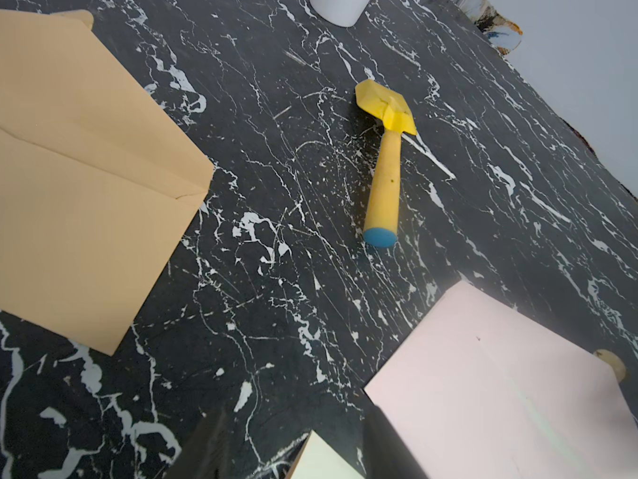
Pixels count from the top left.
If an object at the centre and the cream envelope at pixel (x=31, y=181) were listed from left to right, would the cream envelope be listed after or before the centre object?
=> before
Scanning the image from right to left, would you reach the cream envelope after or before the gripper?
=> after
